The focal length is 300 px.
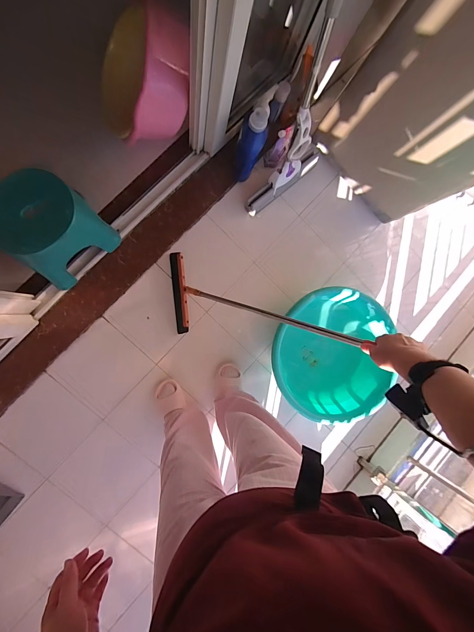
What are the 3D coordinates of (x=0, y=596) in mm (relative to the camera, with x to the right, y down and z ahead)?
(-906, 1075, 1145)

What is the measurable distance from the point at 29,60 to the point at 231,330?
1584 mm

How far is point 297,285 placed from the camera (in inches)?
53.94

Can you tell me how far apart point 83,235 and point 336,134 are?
1.006m

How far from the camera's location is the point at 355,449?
139.6cm

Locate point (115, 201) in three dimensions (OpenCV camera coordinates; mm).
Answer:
(-487, -456, 1196)

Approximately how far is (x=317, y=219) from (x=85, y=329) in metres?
1.129

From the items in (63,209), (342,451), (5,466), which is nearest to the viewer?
(63,209)

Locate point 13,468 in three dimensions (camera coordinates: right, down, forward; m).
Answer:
(-0.863, 0.591, 1.157)

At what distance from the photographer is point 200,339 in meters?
1.280

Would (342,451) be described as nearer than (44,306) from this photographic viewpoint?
No

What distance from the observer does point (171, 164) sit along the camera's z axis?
1.213 meters

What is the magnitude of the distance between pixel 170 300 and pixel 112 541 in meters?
1.000

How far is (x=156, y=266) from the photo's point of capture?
122.5 centimetres

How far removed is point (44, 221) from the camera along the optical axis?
0.895 metres

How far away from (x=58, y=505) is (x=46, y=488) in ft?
0.288

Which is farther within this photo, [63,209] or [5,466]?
[5,466]

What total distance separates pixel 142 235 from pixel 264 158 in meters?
0.623

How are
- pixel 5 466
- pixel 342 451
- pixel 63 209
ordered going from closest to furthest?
pixel 63 209 → pixel 5 466 → pixel 342 451

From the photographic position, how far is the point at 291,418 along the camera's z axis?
1.358 meters

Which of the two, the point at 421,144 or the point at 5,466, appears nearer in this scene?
the point at 421,144

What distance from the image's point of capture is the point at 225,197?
1.273 metres

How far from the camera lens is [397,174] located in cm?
111.5
